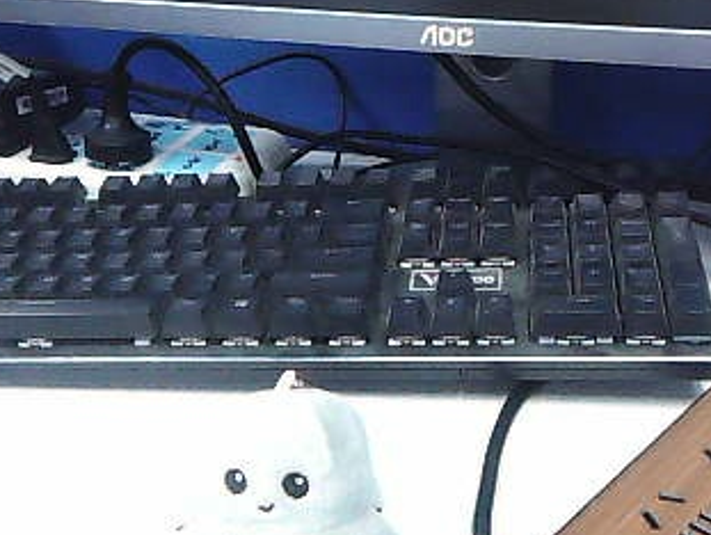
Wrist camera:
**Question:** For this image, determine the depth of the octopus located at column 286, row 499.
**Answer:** 0.351 m

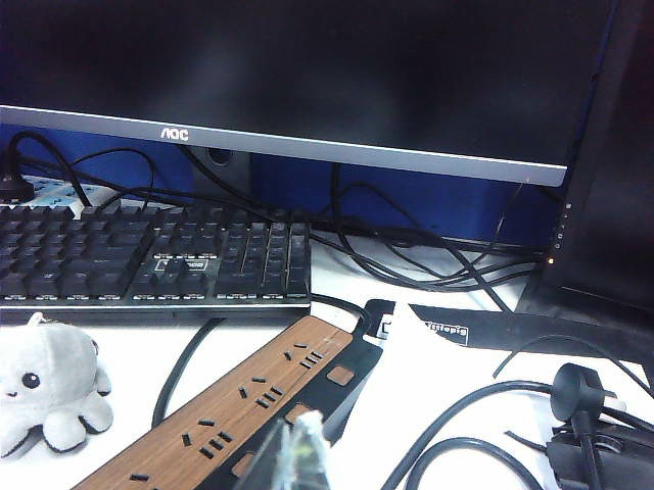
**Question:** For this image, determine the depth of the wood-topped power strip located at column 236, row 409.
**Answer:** 0.264 m

